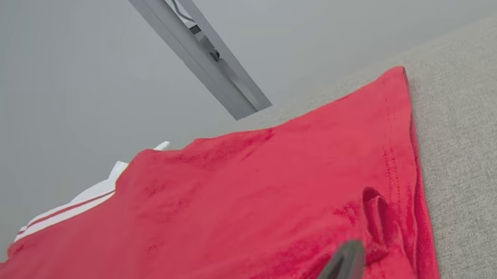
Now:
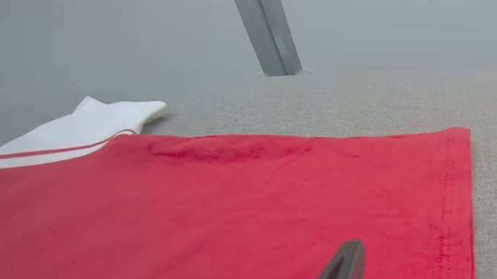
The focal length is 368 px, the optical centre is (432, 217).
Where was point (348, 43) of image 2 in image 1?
[311, 70]
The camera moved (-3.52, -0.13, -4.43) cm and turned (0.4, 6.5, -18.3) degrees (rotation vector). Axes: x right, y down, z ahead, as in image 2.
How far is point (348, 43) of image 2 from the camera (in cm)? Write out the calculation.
Same point in image 1: (311, 70)
Lens distortion: small
With the camera's turn undone = (311, 70) rotated by (-0.4, -6.5, 18.3) degrees = (319, 29)
Disparity in x = 319 - 348 = -29 px
Pixels from centre = 319 - 432 = -113 px
Depth = (focal length · move right - pixels from centre · move ahead) / disparity = (368 · (-3.52) - (-113) · (-4.43)) / (-29) = (-1295.36 - 500.59) / (-29) = -1795.95 / (-29) = 61.9 cm
